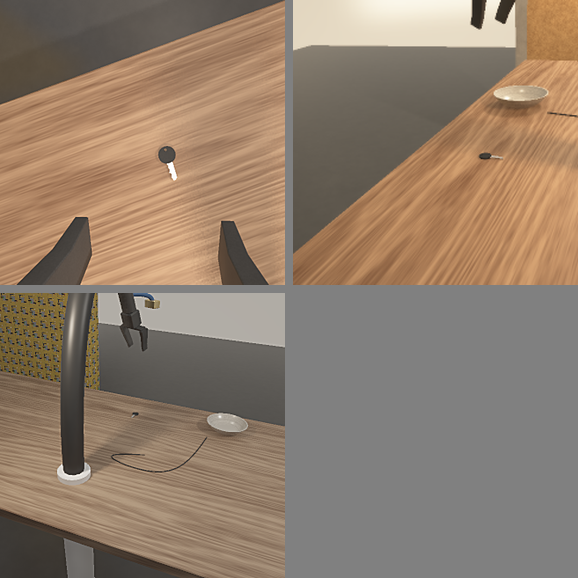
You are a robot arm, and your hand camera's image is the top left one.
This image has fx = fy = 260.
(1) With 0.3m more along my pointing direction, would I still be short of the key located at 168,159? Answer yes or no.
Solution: No
